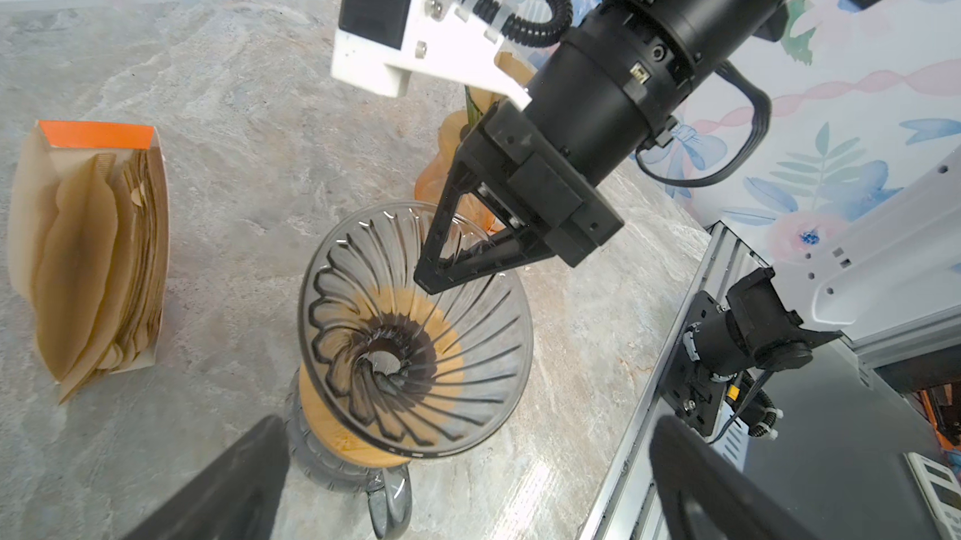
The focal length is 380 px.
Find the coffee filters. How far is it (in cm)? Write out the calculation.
Location: (87, 268)
Opposite edges: (88, 122), (88, 380)
Size in pixels = 380 - 122 = 258 px
Actual size ~ 15.3 cm
Depth = focal length * actual size / size in pixels = 380 * 15.3 / 258 = 22.5 cm
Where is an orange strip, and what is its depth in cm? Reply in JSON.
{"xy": [96, 142], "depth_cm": 24.1}
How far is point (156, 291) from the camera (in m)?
0.252
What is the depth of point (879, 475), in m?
0.499
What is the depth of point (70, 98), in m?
0.362
